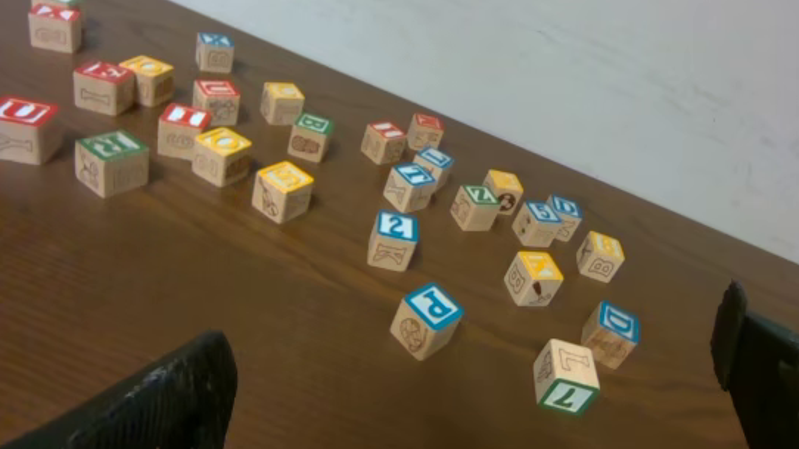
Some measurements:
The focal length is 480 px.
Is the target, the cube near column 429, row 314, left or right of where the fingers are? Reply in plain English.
Pretty sure it's left.
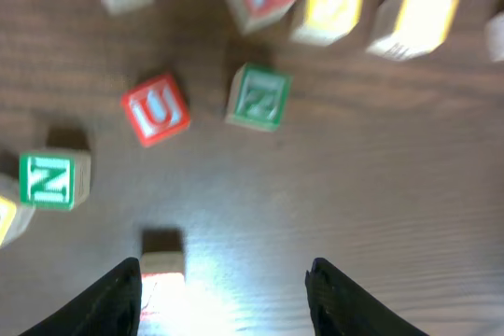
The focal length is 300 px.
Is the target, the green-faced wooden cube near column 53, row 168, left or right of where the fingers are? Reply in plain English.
Pretty sure it's left.
